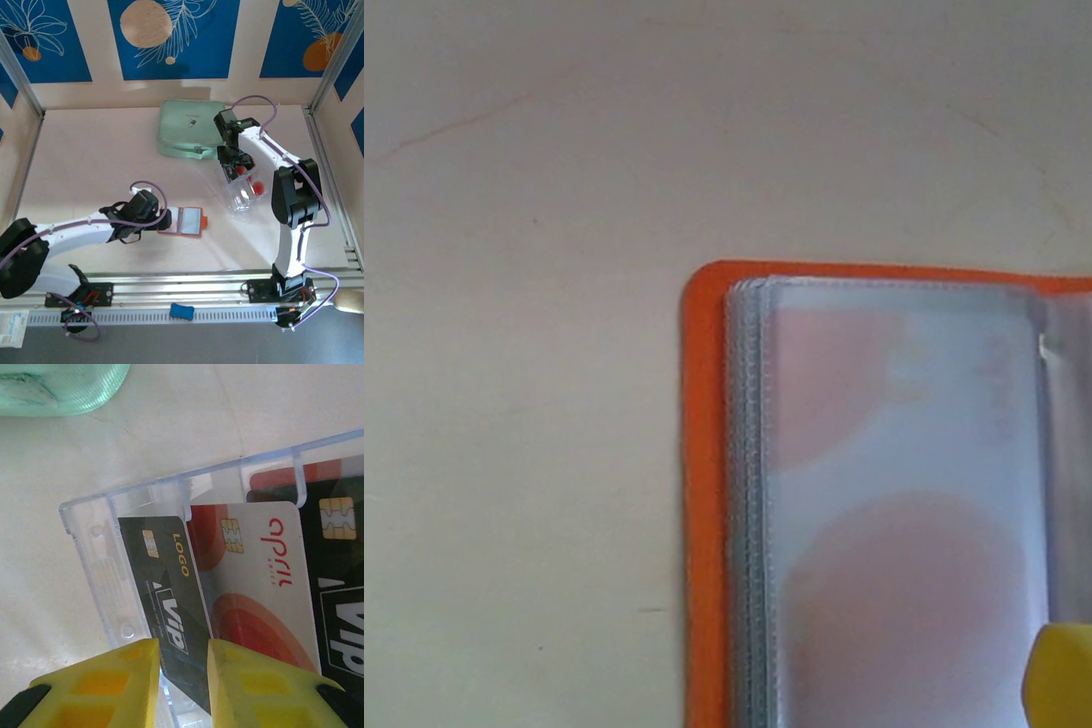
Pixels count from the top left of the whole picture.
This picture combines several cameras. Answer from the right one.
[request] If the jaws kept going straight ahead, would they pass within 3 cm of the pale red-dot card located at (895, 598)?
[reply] no
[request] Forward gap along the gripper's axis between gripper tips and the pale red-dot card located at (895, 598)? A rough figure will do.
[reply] ~3 cm
